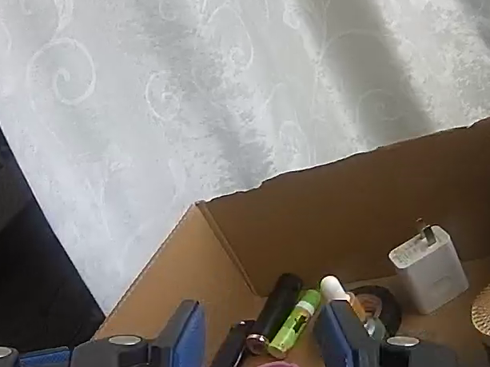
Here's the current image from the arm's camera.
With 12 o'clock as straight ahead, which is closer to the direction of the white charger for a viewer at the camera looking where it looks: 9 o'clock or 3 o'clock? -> 3 o'clock
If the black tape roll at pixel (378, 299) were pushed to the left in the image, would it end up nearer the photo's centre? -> Yes
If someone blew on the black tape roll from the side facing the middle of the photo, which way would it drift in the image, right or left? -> Right
